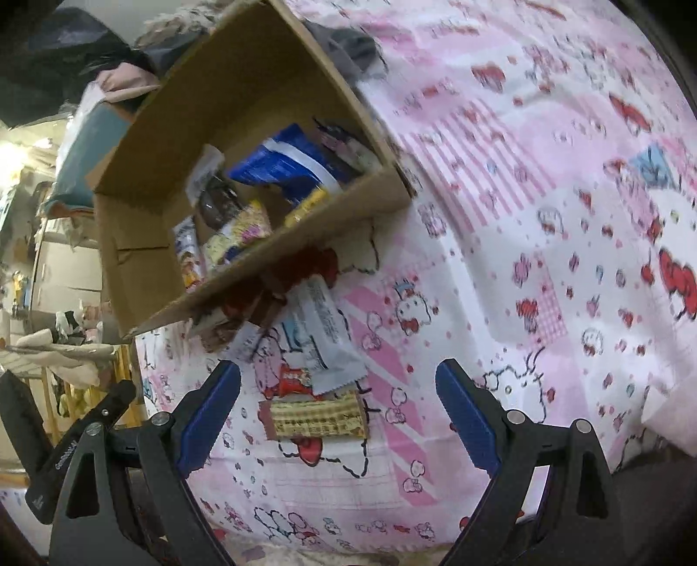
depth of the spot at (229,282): 188 millimeters.
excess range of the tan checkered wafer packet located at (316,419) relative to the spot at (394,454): 25 millimeters.
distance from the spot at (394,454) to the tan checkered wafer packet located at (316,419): 64 millimeters.
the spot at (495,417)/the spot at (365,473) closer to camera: The spot at (495,417).
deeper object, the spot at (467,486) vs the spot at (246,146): The spot at (246,146).
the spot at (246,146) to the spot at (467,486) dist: 342 millimeters.
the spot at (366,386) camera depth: 182 millimeters.
